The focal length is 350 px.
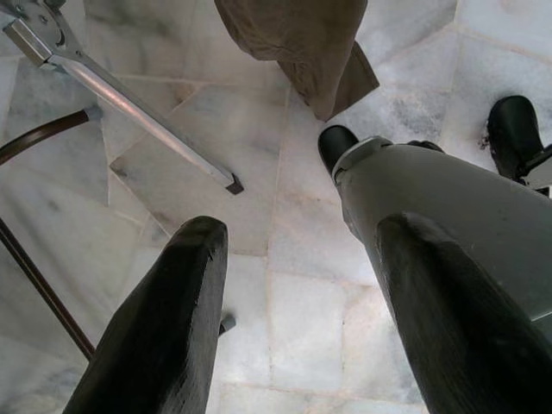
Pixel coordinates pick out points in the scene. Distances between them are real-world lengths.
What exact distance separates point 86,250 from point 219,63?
44.8 centimetres

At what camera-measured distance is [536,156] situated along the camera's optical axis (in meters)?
0.532

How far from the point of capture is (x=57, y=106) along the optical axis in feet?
2.104

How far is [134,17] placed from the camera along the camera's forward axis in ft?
1.971

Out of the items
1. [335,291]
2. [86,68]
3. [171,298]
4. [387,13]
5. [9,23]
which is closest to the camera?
[171,298]

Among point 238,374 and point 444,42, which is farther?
point 238,374

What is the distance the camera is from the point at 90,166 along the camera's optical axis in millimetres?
659

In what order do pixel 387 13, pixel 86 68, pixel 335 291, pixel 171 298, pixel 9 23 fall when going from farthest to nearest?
pixel 335 291 > pixel 387 13 > pixel 86 68 > pixel 9 23 > pixel 171 298

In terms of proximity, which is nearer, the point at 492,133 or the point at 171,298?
the point at 171,298

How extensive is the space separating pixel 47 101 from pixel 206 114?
300mm

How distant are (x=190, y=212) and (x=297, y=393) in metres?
0.435

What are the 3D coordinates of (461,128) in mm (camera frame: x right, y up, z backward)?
(304, 130, -591)

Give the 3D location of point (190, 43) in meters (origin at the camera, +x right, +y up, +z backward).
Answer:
(-0.156, 0.279, -0.601)

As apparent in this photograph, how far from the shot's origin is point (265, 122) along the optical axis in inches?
24.23

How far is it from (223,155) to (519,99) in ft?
1.634

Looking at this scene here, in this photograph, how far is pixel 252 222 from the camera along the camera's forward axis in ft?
2.145

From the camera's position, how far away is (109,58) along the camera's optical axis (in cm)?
61.7

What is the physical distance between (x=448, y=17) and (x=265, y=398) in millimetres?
787

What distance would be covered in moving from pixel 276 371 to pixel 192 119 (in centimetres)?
52.4

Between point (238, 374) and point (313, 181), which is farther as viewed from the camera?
point (238, 374)

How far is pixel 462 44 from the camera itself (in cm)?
56.5

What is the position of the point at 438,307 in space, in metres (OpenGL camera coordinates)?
(0.030, -0.019, -0.066)

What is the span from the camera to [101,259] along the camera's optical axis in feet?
2.291
